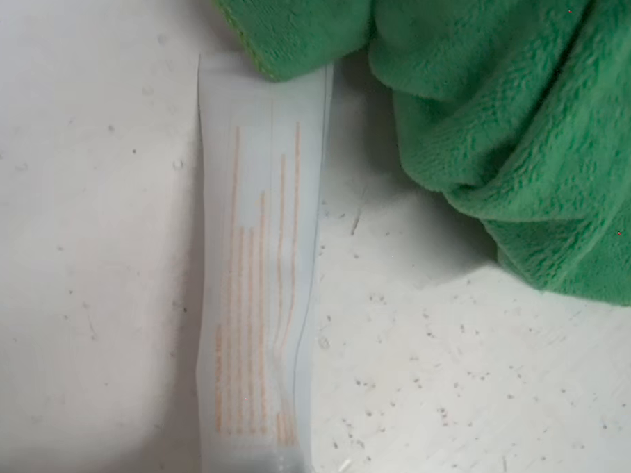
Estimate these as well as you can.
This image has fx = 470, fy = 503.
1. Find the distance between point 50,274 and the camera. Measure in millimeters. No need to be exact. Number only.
129
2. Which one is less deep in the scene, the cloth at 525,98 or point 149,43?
cloth at 525,98
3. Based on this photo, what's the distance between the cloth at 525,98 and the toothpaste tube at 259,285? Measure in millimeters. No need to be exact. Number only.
82
